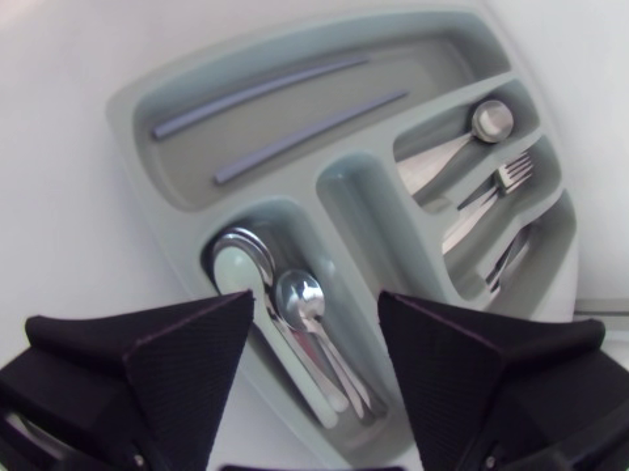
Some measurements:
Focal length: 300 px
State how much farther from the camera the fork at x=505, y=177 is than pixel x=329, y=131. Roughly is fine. I'd say 6 cm.
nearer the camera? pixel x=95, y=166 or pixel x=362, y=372 Should be pixel x=95, y=166.
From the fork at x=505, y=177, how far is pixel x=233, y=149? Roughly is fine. It's about 26 cm.
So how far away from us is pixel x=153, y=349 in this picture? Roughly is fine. 5 cm or so.
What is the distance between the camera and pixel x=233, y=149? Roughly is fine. The camera is 17 cm from pixel x=233, y=149.
